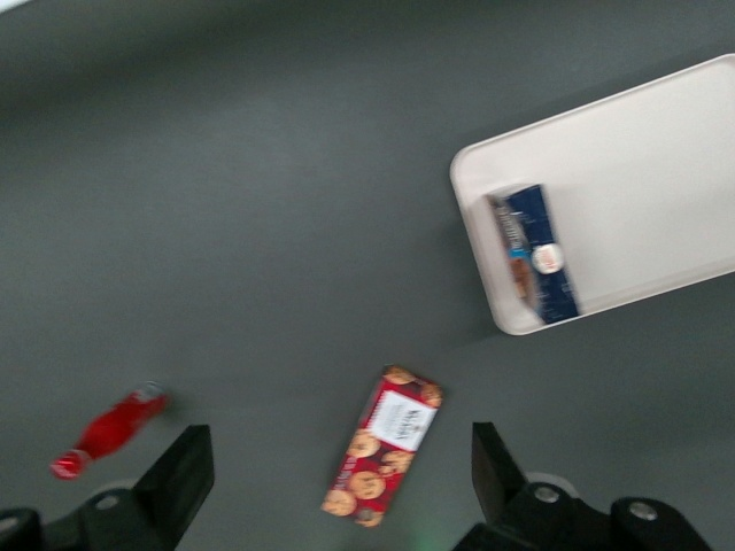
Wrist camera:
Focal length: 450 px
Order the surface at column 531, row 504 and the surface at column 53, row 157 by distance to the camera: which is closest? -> Looking at the surface at column 531, row 504 and the surface at column 53, row 157, the camera sits closer to the surface at column 531, row 504.
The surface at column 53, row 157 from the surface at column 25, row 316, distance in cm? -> The 3D distance between the surface at column 53, row 157 and the surface at column 25, row 316 comes to 19.7 cm.
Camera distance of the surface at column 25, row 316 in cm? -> The camera is separated from the surface at column 25, row 316 by 54.0 cm.
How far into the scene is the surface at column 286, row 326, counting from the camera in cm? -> The camera is separated from the surface at column 286, row 326 by 54.1 cm.
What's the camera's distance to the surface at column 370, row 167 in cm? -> The depth of the surface at column 370, row 167 is 49.9 cm.
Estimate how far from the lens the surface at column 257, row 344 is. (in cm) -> The surface at column 257, row 344 sits 54.6 cm from the camera.
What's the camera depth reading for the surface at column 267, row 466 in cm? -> From the look of it, the surface at column 267, row 466 is 58.4 cm from the camera.
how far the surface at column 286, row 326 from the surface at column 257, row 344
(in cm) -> Straight-line distance, the surface at column 286, row 326 to the surface at column 257, row 344: 4.3 cm.
